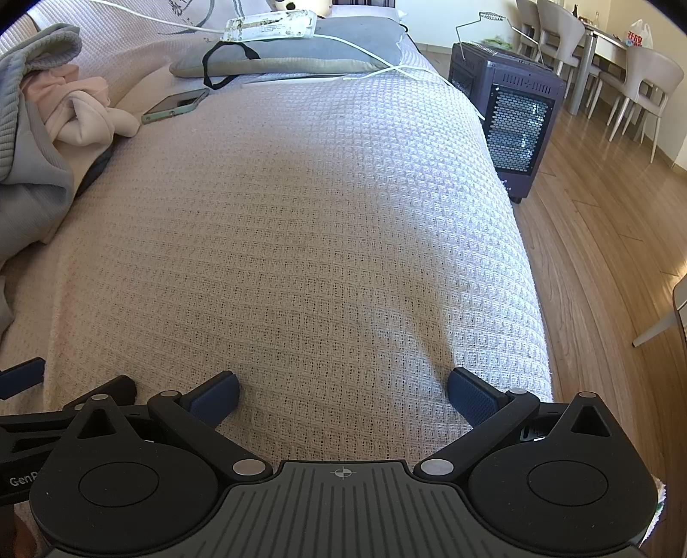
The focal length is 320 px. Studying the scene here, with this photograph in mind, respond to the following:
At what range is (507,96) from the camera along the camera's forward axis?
1.939 feet

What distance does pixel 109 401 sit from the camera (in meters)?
0.070

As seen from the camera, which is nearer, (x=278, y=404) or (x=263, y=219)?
(x=278, y=404)

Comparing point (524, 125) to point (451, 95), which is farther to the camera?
point (524, 125)

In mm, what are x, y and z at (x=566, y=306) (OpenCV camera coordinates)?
(525, 29, 626)

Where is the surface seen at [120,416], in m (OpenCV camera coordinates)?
(-0.059, 0.032, 0.064)

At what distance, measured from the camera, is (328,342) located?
0.486 ft

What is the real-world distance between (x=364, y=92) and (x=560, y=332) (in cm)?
62.0

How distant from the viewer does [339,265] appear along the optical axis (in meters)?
0.166

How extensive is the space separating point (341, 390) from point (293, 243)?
0.085 m

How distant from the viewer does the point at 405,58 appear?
1.377 feet

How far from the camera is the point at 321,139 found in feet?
0.759

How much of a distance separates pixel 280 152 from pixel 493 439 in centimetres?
23.2

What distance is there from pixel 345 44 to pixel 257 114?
217 millimetres

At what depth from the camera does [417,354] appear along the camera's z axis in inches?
5.73

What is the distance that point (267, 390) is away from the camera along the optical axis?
0.139 meters

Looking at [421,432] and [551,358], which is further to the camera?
[551,358]

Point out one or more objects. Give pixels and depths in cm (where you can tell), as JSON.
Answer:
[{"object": "pillow", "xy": [301, 56], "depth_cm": 36.9}, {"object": "pink garment", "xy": [82, 112]}]
